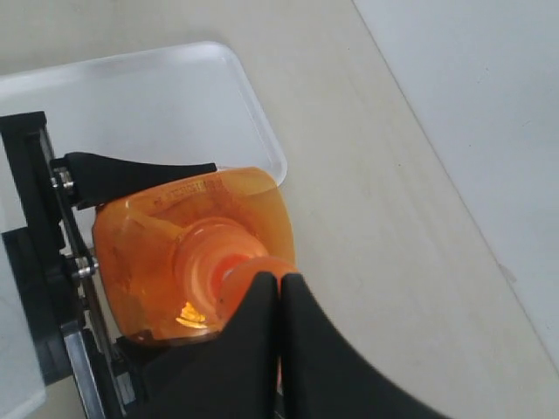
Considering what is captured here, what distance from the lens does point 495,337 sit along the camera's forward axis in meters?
0.386

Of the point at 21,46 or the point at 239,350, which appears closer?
the point at 239,350

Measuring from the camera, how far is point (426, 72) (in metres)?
0.497

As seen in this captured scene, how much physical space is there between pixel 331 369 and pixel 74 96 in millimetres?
399

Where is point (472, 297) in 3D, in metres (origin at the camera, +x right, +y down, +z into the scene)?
(0.177, 0.098, 0.398)

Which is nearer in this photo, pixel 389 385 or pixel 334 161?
pixel 389 385

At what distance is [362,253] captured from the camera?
0.394m

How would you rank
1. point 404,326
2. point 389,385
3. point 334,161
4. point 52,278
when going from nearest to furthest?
point 389,385 < point 52,278 < point 404,326 < point 334,161

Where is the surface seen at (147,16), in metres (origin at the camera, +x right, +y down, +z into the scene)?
(-0.136, -0.181, 0.450)

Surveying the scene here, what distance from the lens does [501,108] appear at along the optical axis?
434 mm

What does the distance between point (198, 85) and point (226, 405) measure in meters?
0.399

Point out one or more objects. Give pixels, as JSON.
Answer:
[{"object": "orange soap bottle", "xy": [202, 217]}]

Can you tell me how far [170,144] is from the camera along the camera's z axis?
39.7 cm

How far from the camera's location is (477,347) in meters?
0.379

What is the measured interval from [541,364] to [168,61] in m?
0.448

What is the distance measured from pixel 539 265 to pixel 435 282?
116 millimetres

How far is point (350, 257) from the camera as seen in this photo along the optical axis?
0.391 metres

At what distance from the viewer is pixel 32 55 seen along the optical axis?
1.336 feet
